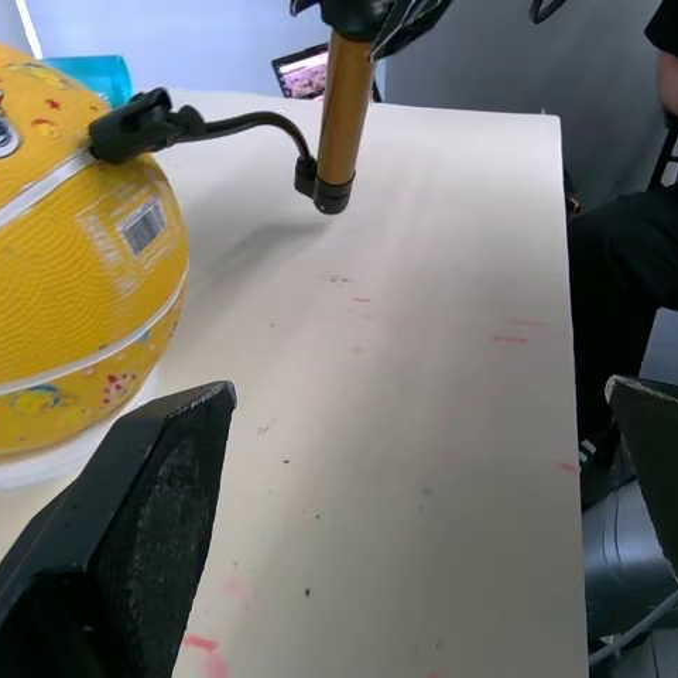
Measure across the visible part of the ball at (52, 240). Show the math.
Actual span: about 15.4 cm
Opposite edges: (52, 69), (52, 444)
Apparent span = 444 - 69 = 375 px
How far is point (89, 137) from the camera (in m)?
0.209
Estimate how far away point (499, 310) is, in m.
0.352
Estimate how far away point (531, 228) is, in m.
0.443
